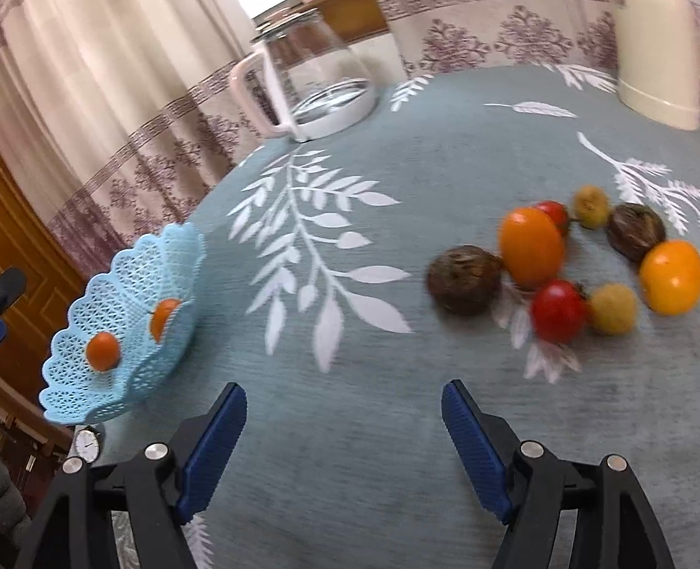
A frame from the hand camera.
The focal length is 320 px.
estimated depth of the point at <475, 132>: 27.5 centimeters.
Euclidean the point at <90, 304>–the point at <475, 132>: 44.1 centimeters.
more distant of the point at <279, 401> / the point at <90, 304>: The point at <90, 304>.
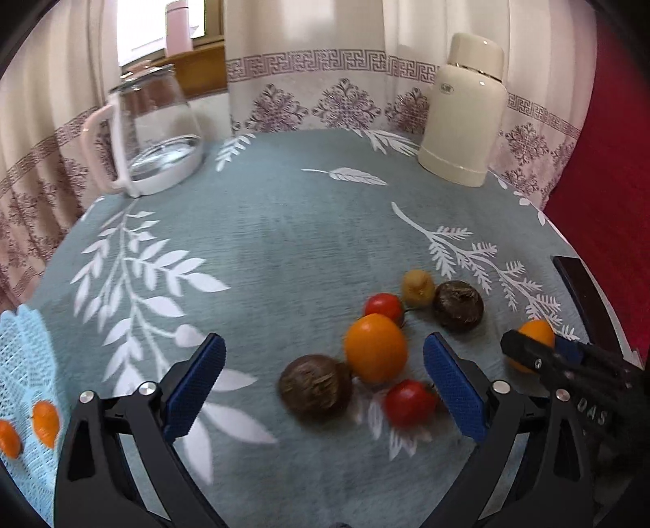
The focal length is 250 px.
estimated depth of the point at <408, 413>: 11.0 centimeters.
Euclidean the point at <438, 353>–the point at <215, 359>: 9.8 centimeters.
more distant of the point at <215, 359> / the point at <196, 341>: The point at <196, 341>.
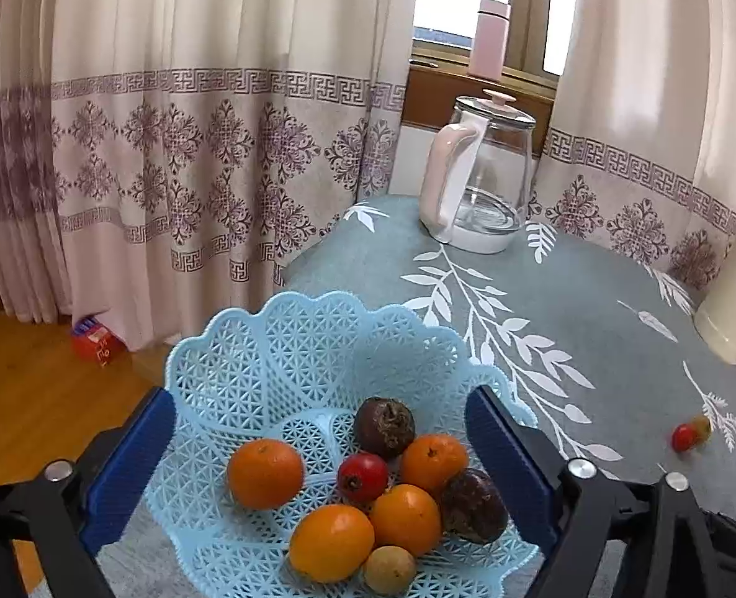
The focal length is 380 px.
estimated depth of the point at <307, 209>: 70.9 centimeters.
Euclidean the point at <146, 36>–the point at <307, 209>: 57.6 centimeters.
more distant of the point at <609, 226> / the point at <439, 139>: The point at <609, 226>.
